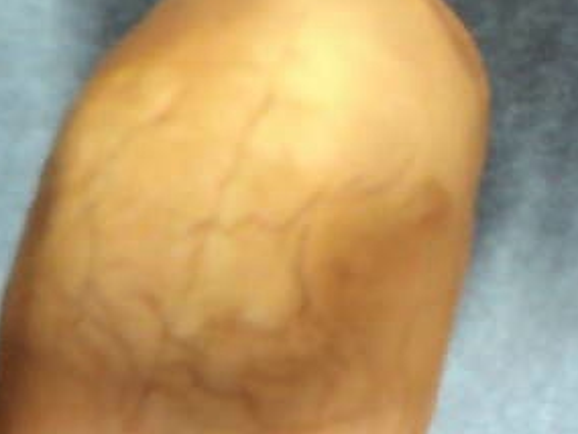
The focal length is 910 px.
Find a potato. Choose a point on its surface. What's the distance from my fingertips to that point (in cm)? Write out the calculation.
Where the fingertips would meet: pixel (316, 284), depth: about 13.4 cm
Potato: pixel (235, 282), depth: about 9.0 cm
Forward = object depth - fingertip depth = 9.0 - 13.4 = -4.4 cm
Right of the fingertips: about -0.8 cm
Down from the fingertips: about -0.9 cm
Total distance = sqrt(forward^2 + right^2 + down^2) = sqrt((-4.4)^2 + (-0.8)^2 + (-0.9)^2) = 4.6 cm
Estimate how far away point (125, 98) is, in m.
0.100
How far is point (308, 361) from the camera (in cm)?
9.0
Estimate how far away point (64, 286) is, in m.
0.095
